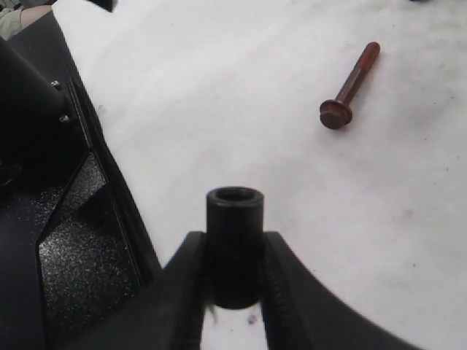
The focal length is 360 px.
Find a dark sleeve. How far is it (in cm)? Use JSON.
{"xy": [235, 214], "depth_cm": 10.2}
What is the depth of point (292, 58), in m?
0.28
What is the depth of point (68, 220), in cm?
26.5
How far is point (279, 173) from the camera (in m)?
0.22
